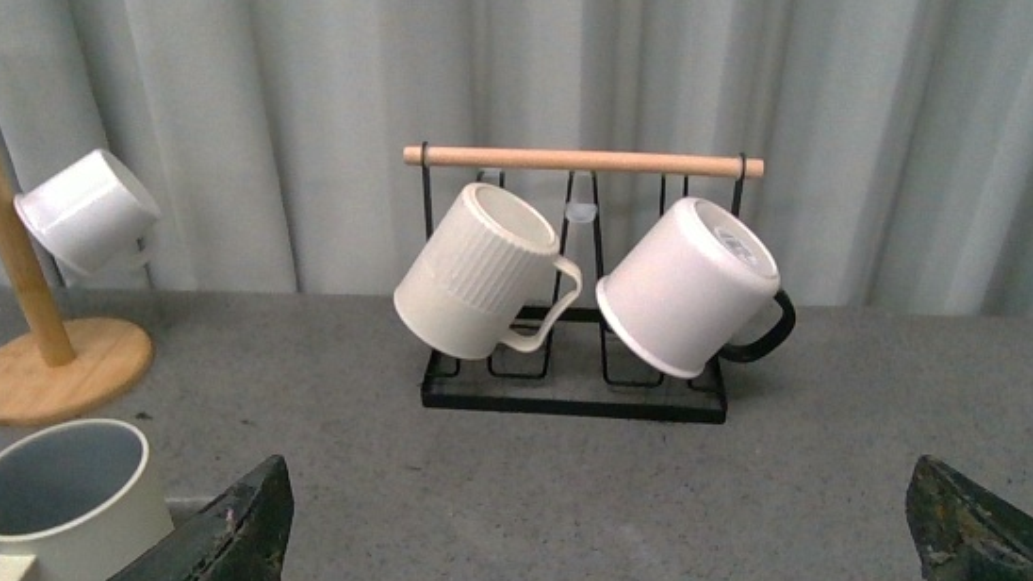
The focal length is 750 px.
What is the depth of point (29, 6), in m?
0.568
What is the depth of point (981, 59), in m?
0.603
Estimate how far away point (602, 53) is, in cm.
61.3
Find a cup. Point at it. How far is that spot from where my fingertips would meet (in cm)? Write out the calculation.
Where the fingertips would meet: at (582, 475), depth ≈ 10.0 cm
Cup: at (491, 255), depth ≈ 48.7 cm
Ahead = object depth - fingertip depth = 48.7 - 10.0 = 38.7 cm
Right of the fingertips ≈ -2.9 cm
Down from the fingertips ≈ -5.6 cm
Total distance = √(ahead² + right² + down²) = √(38.7² + (-2.9)² + (-5.6)²) = 39.2 cm
